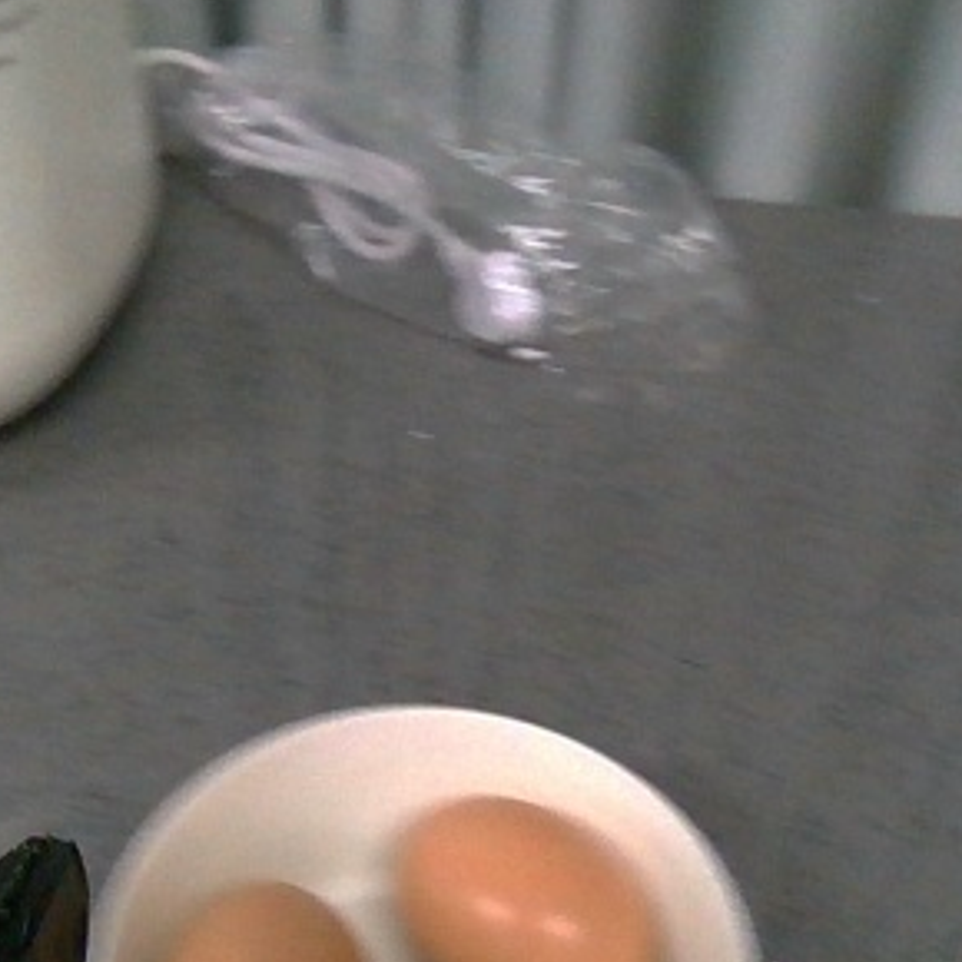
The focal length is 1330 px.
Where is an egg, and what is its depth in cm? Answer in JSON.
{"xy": [529, 913], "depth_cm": 25.3}
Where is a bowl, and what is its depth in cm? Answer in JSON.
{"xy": [313, 797], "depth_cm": 27.4}
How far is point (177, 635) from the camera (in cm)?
36.1
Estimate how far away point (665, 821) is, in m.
0.264
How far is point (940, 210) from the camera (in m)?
0.610
